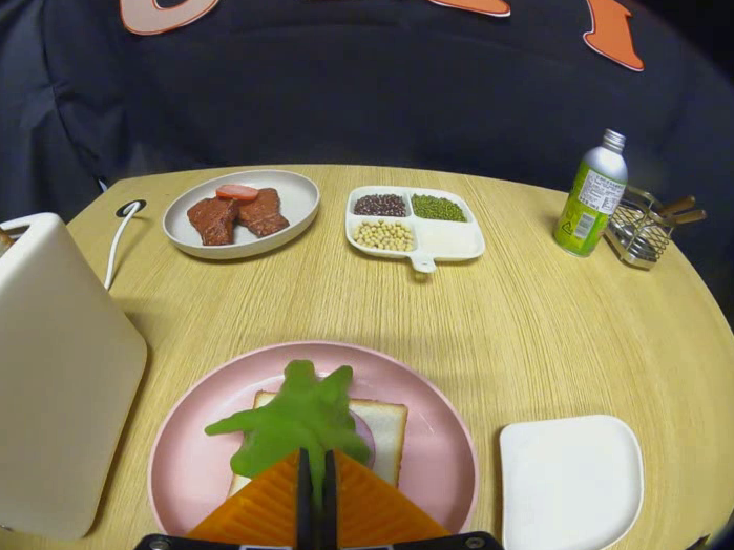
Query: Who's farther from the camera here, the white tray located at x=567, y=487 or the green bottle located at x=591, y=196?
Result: the green bottle
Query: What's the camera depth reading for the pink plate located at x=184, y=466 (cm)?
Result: 16.1 cm
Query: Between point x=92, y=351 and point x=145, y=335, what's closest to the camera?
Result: point x=92, y=351
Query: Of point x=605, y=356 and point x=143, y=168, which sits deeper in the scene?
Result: point x=143, y=168
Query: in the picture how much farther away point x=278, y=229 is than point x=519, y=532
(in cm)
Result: 23.4 cm
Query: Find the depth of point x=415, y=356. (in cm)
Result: 27.4 cm
